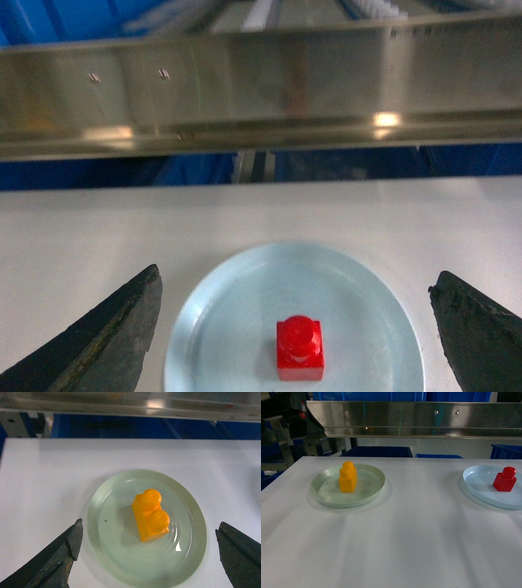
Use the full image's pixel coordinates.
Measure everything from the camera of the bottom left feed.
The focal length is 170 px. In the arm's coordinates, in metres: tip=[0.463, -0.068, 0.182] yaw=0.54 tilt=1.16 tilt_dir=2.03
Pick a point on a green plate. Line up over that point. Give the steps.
Green plate: pixel (117, 542)
Going straight down, the gripper lands at: (123, 572)
Offset right in the picture ≈ -0.010 m
Offset up in the picture ≈ 0.038 m
Picture right, in the arm's axes = (cos(yaw), sin(yaw)) = (cos(0.54), sin(0.54)) = (0.858, 0.514)
Picture up, in the arm's axes = (-sin(yaw), cos(yaw)) = (-0.514, 0.858)
Move = offset right × picture right + offset up × picture up = -0.010 × (0.858, 0.514) + 0.038 × (-0.514, 0.858) = (-0.028, 0.027) m
Target = tip + move = (0.463, -0.068) + (-0.028, 0.027) = (0.435, -0.041) m
Length of the move = √((-0.028)² + 0.027²) = 0.039 m
Lined up before moving (within 0.02 m)? 0.039 ≥ 0.02, so no
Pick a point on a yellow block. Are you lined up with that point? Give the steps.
Yellow block: pixel (150, 514)
Going straight down, the gripper lands at: (123, 572)
Offset right in the picture ≈ 0.028 m
Offset up in the picture ≈ 0.062 m
Picture right, in the arm's axes = (cos(yaw), sin(yaw)) = (cos(0.54), sin(0.54)) = (0.858, 0.514)
Picture up, in the arm's axes = (-sin(yaw), cos(yaw)) = (-0.514, 0.858)
Move = offset right × picture right + offset up × picture up = 0.028 × (0.858, 0.514) + 0.062 × (-0.514, 0.858) = (-0.008, 0.068) m
Target = tip + move = (0.463, -0.068) + (-0.008, 0.068) = (0.455, 0.000) m
Length of the move = √((-0.008)² + 0.068²) = 0.068 m
Lined up (within 0.02 m)? 0.068 ≥ 0.02, so no
